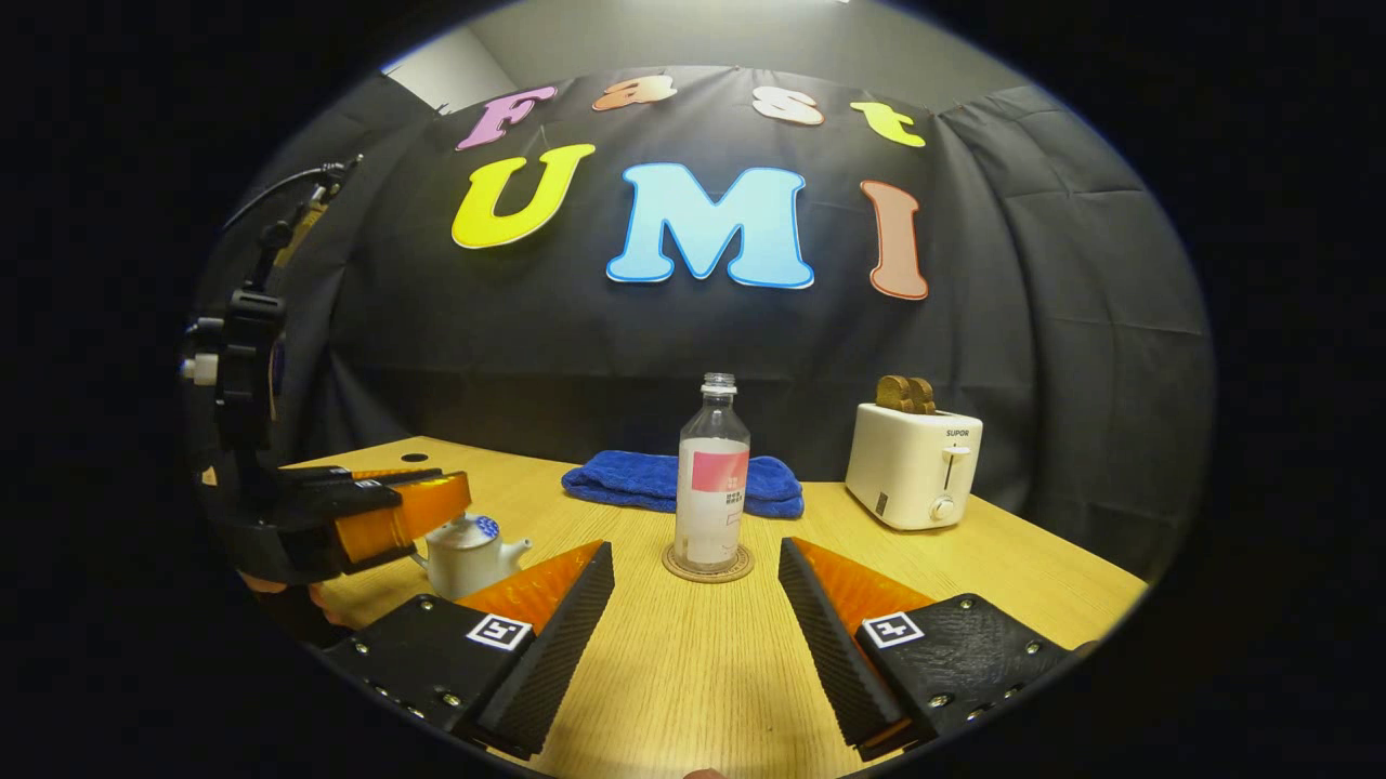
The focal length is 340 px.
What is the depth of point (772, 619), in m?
0.203
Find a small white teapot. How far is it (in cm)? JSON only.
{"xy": [468, 554], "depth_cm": 16.4}
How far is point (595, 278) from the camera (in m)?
0.524
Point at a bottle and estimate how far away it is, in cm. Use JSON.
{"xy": [713, 487], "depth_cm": 24.8}
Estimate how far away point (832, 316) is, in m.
0.534
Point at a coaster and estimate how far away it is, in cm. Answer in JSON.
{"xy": [709, 576], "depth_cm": 26.1}
